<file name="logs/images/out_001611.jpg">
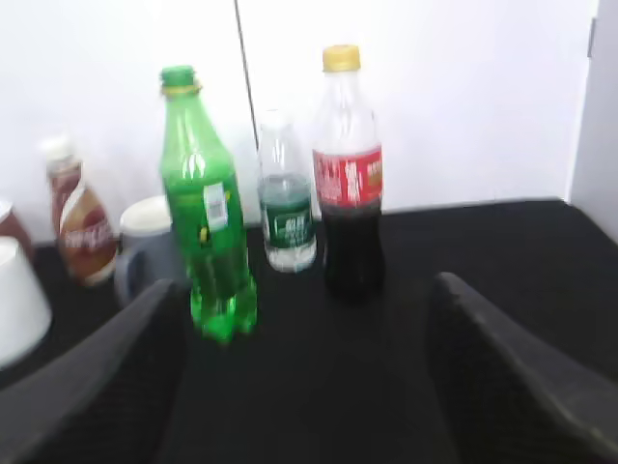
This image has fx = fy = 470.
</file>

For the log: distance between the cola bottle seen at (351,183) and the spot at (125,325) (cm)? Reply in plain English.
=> As the crow flies, the cola bottle seen at (351,183) to the spot at (125,325) is 31.6 cm.
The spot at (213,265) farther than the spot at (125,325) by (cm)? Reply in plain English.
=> Measured from the camera, the spot at (213,265) sits behind the spot at (125,325) by 29.6 cm.
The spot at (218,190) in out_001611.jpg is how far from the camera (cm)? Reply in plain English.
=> The distance from the camera to the spot at (218,190) in out_001611.jpg comes out to 36.6 cm.
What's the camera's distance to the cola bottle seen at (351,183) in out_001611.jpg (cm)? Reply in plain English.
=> The distance from the camera to the cola bottle seen at (351,183) in out_001611.jpg is 39.7 cm.
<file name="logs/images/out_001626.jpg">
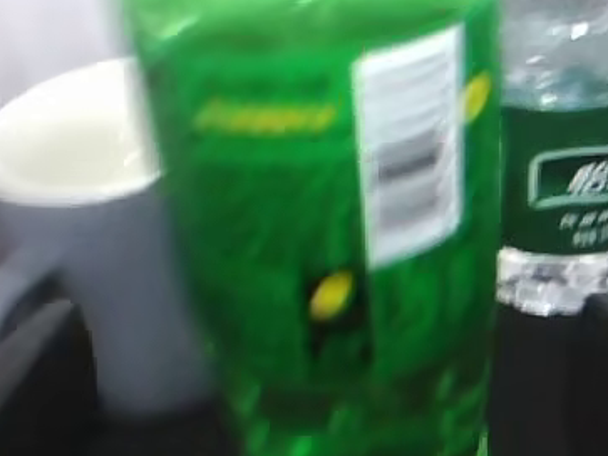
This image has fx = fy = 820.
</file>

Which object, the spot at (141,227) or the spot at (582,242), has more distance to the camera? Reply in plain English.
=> Checking the spot at (141,227) against the spot at (582,242), the farther from the camera turns out to be the spot at (582,242).
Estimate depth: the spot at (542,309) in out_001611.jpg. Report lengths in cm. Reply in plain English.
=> The estimated depth of the spot at (542,309) in out_001611.jpg from the camera is 41.8 cm.
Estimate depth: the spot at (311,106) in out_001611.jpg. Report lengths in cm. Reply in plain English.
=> From the look of it, the spot at (311,106) in out_001611.jpg is 56.2 cm from the camera.
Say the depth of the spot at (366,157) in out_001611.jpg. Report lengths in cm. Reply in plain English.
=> The picture puts the spot at (366,157) in out_001611.jpg at a depth of 39.0 cm.
